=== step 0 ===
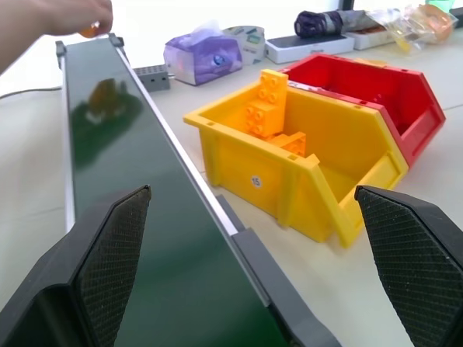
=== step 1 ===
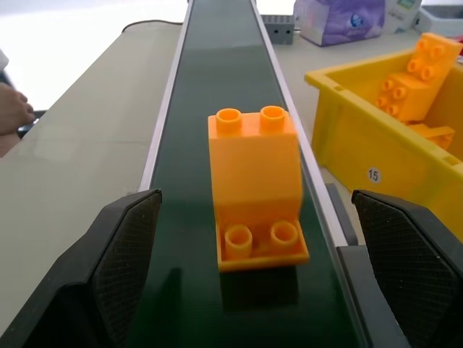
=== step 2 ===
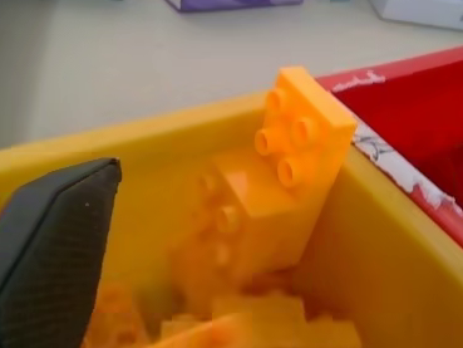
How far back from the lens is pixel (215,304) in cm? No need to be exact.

17 cm

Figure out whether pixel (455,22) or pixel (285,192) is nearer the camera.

Pixel (285,192)

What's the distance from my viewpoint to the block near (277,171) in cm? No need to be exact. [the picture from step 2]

17 cm

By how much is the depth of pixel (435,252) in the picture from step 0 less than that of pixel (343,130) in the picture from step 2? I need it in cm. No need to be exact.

8 cm

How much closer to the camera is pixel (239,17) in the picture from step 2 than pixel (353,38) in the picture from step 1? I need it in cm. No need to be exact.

7 cm

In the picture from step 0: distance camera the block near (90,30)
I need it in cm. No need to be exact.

38 cm

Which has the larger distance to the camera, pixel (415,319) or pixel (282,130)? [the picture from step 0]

Pixel (282,130)

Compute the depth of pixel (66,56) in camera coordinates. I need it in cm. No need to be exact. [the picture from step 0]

53 cm

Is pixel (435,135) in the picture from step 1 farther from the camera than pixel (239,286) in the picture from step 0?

Yep

